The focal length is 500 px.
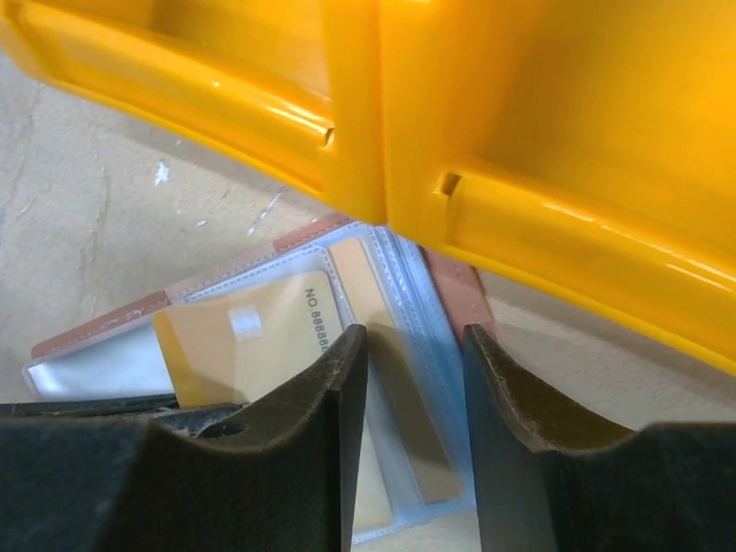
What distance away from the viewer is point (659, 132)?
0.413 ft

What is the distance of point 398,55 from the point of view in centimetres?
7.8

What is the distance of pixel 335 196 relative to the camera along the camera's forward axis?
0.123 meters

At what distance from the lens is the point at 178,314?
0.160m

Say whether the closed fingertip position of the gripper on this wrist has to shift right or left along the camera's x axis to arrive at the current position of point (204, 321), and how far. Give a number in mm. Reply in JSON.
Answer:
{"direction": "left", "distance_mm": 65}

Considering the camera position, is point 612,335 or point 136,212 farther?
point 136,212

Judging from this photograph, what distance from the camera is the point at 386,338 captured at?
15.4 cm

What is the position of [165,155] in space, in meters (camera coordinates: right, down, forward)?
(-0.070, -0.041, 0.181)

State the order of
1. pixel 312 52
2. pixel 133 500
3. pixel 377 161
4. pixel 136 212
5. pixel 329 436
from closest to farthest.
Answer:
pixel 133 500, pixel 329 436, pixel 377 161, pixel 312 52, pixel 136 212

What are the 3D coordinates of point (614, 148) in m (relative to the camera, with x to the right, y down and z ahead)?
(0.067, -0.035, 0.130)

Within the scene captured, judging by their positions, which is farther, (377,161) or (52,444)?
(377,161)

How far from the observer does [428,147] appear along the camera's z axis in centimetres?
9.4

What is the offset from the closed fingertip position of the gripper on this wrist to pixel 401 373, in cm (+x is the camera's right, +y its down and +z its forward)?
(-0.4, 1.2, 0.5)

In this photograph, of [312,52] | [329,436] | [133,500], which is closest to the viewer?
[133,500]

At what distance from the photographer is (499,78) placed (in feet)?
0.396

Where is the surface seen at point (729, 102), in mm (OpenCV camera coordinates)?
(93, -45, 119)

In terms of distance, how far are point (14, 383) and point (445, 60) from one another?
229 mm

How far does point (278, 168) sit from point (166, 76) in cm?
3.4

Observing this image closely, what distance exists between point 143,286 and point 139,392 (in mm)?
42

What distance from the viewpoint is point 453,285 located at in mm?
150

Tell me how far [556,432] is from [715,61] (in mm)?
112

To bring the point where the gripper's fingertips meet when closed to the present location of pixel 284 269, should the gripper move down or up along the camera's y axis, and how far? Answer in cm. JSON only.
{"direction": "up", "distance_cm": 2.0}

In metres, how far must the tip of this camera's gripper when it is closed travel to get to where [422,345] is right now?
0.005

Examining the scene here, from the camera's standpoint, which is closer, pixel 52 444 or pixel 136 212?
pixel 52 444

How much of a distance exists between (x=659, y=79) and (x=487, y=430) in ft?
0.339

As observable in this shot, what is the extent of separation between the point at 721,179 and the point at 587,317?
0.167 ft

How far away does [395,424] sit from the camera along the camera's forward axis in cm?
15.6
